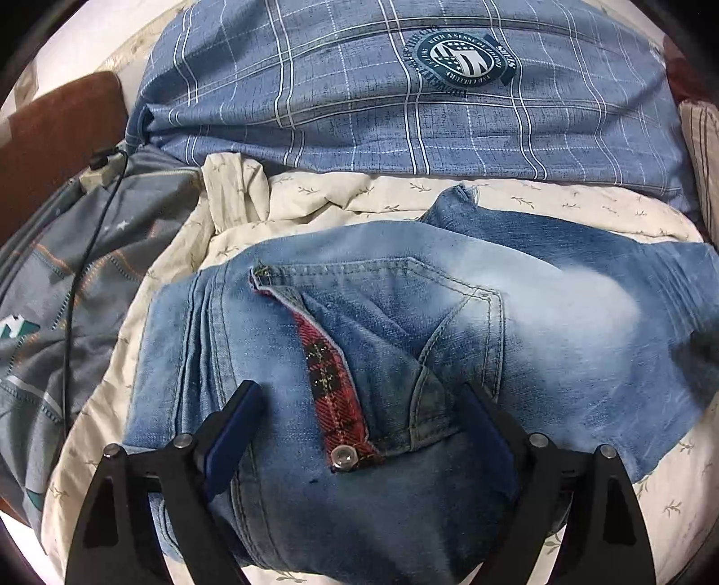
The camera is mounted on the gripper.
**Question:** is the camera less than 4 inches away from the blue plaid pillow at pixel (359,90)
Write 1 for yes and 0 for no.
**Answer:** 0

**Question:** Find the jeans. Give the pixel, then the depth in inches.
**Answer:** (395,360), 4.6 inches

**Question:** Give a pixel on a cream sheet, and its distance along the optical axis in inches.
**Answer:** (314,202), 10.7 inches

